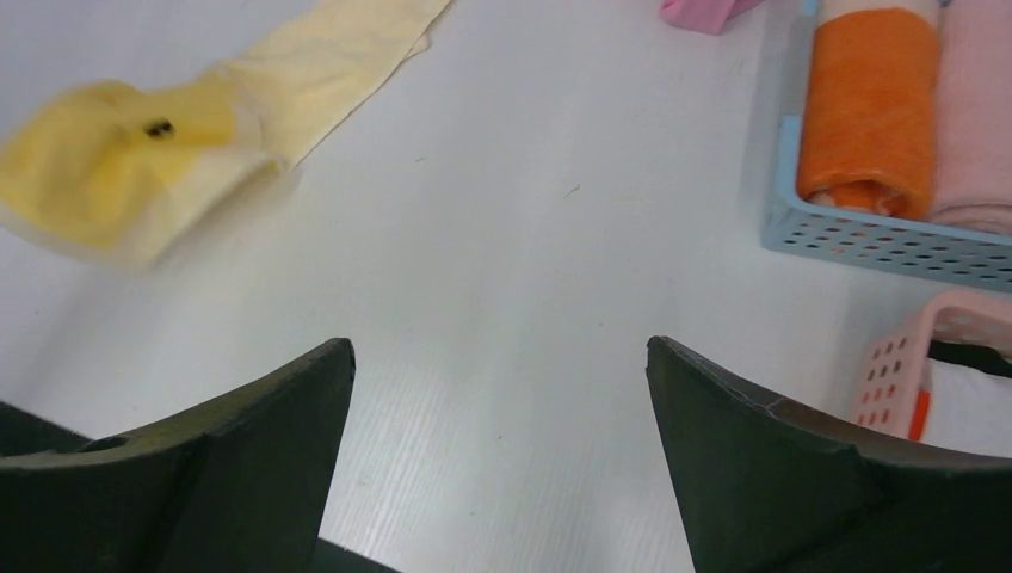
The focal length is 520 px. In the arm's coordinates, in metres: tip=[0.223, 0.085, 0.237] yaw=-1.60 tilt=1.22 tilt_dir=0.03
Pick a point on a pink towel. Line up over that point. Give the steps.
Pink towel: pixel (975, 80)
Where the gripper would land: (552, 416)
Offset right in the picture ≈ 0.258 m
Offset up in the picture ≈ 0.180 m
Picture right, in the arm's axes = (cos(yaw), sin(yaw)) = (cos(-1.60), sin(-1.60)) = (-0.029, -1.000)
Picture up, in the arm's axes = (-sin(yaw), cos(yaw)) = (1.000, -0.029)
Move = offset right × picture right + offset up × picture up = 0.258 × (-0.029, -1.000) + 0.180 × (1.000, -0.029) = (0.173, -0.263) m
Target = tip + move = (0.223, 0.085) + (0.173, -0.263) = (0.396, -0.178) m
Length of the move = √(0.173² + (-0.263)²) = 0.315 m
Lined up already (within 0.02 m)? 0.315 ≥ 0.02, so no
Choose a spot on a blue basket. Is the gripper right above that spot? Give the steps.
Blue basket: pixel (918, 250)
Where the gripper would land: (552, 416)
Offset right in the picture ≈ 0.233 m
Offset up in the picture ≈ 0.094 m
Picture right, in the arm's axes = (cos(yaw), sin(yaw)) = (cos(-1.60), sin(-1.60)) = (-0.029, -1.000)
Picture up, in the arm's axes = (-sin(yaw), cos(yaw)) = (1.000, -0.029)
Move = offset right × picture right + offset up × picture up = 0.233 × (-0.029, -1.000) + 0.094 × (1.000, -0.029) = (0.087, -0.236) m
Target = tip + move = (0.223, 0.085) + (0.087, -0.236) = (0.310, -0.151) m
Length of the move = √(0.087² + (-0.236)²) = 0.252 m
Lined up (within 0.02 m)? 0.252 ≥ 0.02, so no
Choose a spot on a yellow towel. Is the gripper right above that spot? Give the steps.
Yellow towel: pixel (124, 160)
Where the gripper would land: (552, 416)
Offset right in the picture ≈ -0.332 m
Offset up in the picture ≈ 0.196 m
Picture right, in the arm's axes = (cos(yaw), sin(yaw)) = (cos(-1.60), sin(-1.60)) = (-0.029, -1.000)
Picture up, in the arm's axes = (-sin(yaw), cos(yaw)) = (1.000, -0.029)
Move = offset right × picture right + offset up × picture up = -0.332 × (-0.029, -1.000) + 0.196 × (1.000, -0.029) = (0.206, 0.326) m
Target = tip + move = (0.223, 0.085) + (0.206, 0.326) = (0.429, 0.411) m
Length of the move = √(0.206² + 0.326²) = 0.386 m
Lined up (within 0.02 m)? 0.386 ≥ 0.02, so no
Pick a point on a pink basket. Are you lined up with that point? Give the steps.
Pink basket: pixel (964, 316)
Where the gripper would land: (552, 416)
Offset right in the picture ≈ 0.229 m
Offset up in the picture ≈ 0.044 m
Picture right, in the arm's axes = (cos(yaw), sin(yaw)) = (cos(-1.60), sin(-1.60)) = (-0.029, -1.000)
Picture up, in the arm's axes = (-sin(yaw), cos(yaw)) = (1.000, -0.029)
Move = offset right × picture right + offset up × picture up = 0.229 × (-0.029, -1.000) + 0.044 × (1.000, -0.029) = (0.037, -0.230) m
Target = tip + move = (0.223, 0.085) + (0.037, -0.230) = (0.260, -0.145) m
Length of the move = √(0.037² + (-0.230)²) = 0.233 m
Lined up (within 0.02 m)? 0.233 ≥ 0.02, so no
